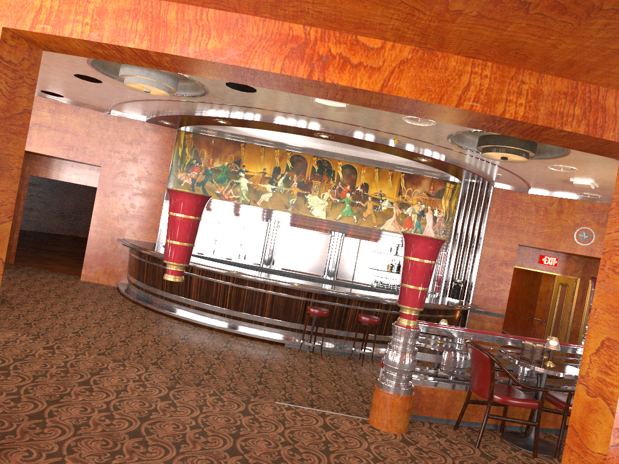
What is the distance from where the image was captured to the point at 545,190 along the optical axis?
10.9 m

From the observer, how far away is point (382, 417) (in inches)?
171

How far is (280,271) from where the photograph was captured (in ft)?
37.4

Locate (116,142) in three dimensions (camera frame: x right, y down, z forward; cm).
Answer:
(-406, -205, 1131)

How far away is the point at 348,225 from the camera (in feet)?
38.1

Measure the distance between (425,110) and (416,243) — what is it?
2243mm

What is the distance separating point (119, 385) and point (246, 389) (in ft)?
6.67

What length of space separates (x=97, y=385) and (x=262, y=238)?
779 centimetres

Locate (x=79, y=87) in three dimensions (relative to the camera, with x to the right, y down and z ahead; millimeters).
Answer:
(-3968, -2616, 9248)

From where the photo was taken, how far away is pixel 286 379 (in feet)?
22.3

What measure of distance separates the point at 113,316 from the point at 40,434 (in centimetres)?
549

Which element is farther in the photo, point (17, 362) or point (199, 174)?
point (199, 174)

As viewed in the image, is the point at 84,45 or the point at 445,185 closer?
the point at 84,45

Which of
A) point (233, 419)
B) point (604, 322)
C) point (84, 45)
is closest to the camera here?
point (84, 45)

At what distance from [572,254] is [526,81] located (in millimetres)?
10590

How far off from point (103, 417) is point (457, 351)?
9.89ft

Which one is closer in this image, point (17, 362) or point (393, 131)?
point (17, 362)

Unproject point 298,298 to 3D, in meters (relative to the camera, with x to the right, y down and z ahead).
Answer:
(-0.17, 0.97, 8.73)

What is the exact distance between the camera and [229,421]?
12.9 ft

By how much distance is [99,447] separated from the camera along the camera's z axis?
3.15 m

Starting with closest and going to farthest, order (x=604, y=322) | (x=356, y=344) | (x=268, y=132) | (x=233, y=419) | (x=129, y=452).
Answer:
(x=604, y=322) → (x=129, y=452) → (x=233, y=419) → (x=356, y=344) → (x=268, y=132)

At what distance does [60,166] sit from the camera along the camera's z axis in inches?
463

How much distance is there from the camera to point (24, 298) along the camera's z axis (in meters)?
8.62
